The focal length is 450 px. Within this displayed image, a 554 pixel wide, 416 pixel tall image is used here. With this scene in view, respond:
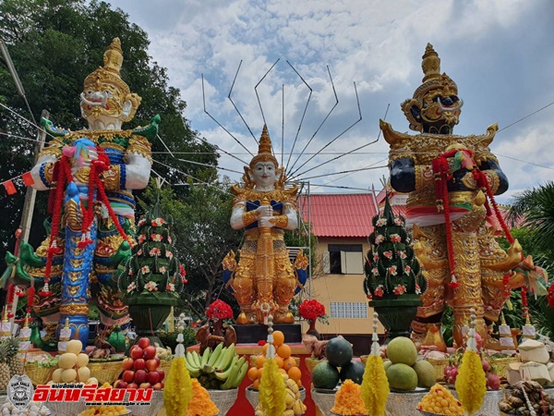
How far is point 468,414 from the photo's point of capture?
2633 millimetres

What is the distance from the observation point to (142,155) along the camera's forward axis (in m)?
6.48

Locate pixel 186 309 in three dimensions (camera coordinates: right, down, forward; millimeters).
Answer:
(-2913, 3272, 14625)

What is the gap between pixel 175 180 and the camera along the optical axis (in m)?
17.2

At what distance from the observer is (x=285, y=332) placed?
18.9 ft

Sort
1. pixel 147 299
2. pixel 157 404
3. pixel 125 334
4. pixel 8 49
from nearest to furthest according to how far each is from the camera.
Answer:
pixel 157 404 → pixel 147 299 → pixel 125 334 → pixel 8 49

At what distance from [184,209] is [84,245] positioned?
8.70m

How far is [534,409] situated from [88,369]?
3.37 metres

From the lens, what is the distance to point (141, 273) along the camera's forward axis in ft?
16.0

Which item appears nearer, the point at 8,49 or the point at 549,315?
the point at 549,315

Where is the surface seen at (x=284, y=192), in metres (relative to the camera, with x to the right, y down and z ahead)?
(0.11, -0.22, 6.60)

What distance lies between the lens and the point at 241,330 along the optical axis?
18.6ft

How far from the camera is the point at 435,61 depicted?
662 centimetres

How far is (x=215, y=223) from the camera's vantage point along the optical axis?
577 inches

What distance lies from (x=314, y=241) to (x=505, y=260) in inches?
348

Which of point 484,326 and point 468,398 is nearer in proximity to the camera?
point 468,398

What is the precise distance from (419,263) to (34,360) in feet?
13.5

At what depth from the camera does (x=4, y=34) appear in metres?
14.3

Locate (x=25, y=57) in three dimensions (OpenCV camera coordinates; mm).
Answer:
(-7524, -4487, 13516)

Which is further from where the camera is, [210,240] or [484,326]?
[210,240]

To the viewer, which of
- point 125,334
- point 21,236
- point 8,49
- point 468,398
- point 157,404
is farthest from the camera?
point 8,49

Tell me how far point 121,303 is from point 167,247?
5.20 feet

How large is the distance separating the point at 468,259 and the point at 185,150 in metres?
12.2
